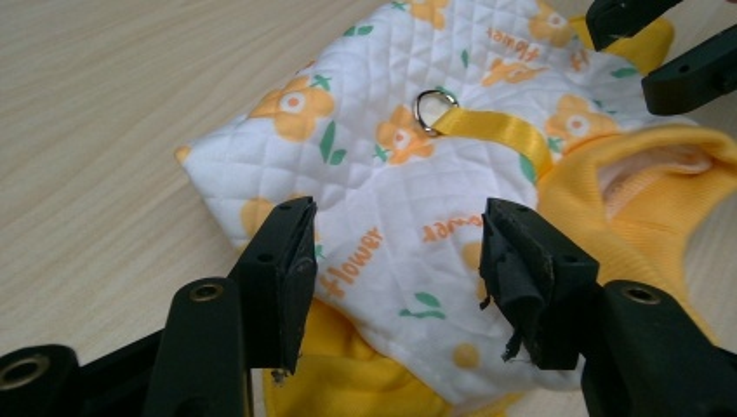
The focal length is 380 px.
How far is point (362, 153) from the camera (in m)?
0.138
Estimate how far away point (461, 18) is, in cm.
17.7
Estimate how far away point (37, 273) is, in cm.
13.4
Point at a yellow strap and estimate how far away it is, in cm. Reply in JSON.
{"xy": [492, 125], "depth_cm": 14.7}
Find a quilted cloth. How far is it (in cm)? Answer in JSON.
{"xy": [461, 54], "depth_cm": 17.5}
